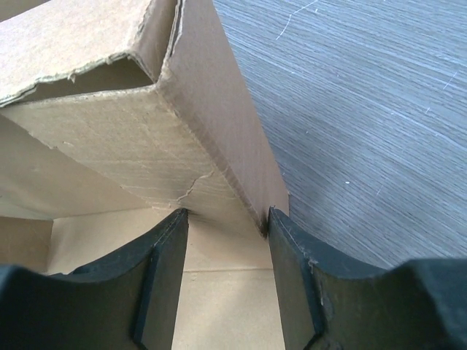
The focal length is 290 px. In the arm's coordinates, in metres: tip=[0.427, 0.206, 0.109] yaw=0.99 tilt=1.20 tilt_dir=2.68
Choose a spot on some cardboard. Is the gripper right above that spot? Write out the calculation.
Cardboard: pixel (130, 124)
Going straight down, the gripper lands at: (225, 212)
Gap right in the image ≈ -0.003 m
Gap up in the image ≈ 0.011 m
Image right, in the arm's axes = (cos(yaw), sin(yaw)) = (cos(0.99), sin(0.99)) = (0.549, 0.836)
Image up, in the arm's axes = (-sin(yaw), cos(yaw)) = (-0.836, 0.549)
Move = gap right × image right + gap up × image up = -0.003 × (0.549, 0.836) + 0.011 × (-0.836, 0.549) = (-0.011, 0.004) m
Target = tip + move = (0.427, 0.206) + (-0.011, 0.004) = (0.416, 0.210) m
Distance to move = √((-0.011)² + 0.004²) = 0.012 m
Lined up (within 0.02 m)? 0.012 < 0.02, so yes
